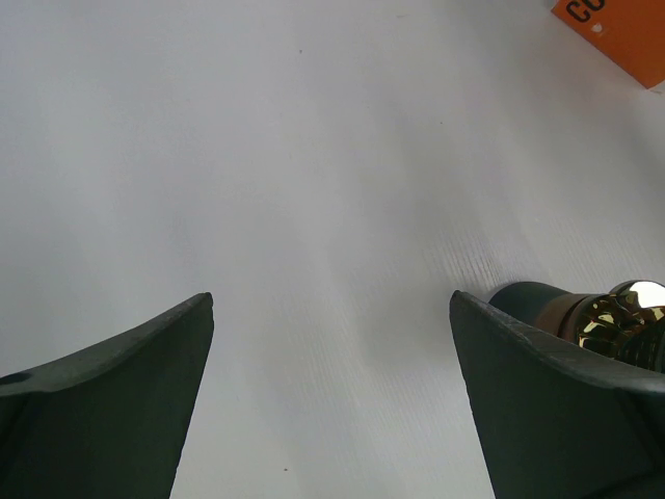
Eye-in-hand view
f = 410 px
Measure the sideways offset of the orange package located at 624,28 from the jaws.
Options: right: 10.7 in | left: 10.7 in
right: 10.7 in
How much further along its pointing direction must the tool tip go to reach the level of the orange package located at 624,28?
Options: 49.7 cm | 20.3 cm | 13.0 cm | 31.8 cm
31.8 cm
